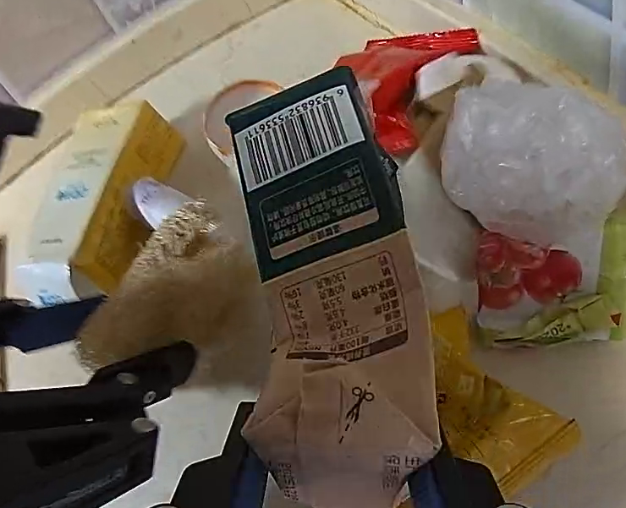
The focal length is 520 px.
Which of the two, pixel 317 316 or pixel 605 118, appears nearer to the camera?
pixel 317 316

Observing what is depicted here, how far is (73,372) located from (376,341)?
0.739 feet

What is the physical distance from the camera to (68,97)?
0.383 metres

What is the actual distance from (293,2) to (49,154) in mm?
233

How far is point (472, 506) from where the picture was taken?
0.078 metres

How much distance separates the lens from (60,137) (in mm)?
391

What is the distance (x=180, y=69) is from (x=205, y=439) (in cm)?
29.7

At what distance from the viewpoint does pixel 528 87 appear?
17.4 cm

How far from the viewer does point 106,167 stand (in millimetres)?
283

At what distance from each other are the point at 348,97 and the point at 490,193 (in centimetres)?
7.5

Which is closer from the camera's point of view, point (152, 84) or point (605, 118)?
point (605, 118)

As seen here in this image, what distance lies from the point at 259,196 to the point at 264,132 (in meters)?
0.017

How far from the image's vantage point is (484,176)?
0.563 feet

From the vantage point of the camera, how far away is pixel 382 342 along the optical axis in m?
0.103

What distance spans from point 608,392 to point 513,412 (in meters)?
0.044

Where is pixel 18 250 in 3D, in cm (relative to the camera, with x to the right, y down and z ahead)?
(-21.1, -0.6, 33.3)

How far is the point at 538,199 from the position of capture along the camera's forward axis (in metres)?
0.169

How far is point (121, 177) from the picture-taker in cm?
28.5

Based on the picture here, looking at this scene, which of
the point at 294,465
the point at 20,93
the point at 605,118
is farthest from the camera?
the point at 20,93

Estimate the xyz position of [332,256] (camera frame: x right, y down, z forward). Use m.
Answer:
(0.004, 0.001, 0.113)

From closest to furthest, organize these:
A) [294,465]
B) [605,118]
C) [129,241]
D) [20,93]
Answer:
1. [294,465]
2. [605,118]
3. [129,241]
4. [20,93]

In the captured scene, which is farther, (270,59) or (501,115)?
(270,59)

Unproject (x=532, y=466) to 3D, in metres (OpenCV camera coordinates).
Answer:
(0.072, 0.069, 0.152)
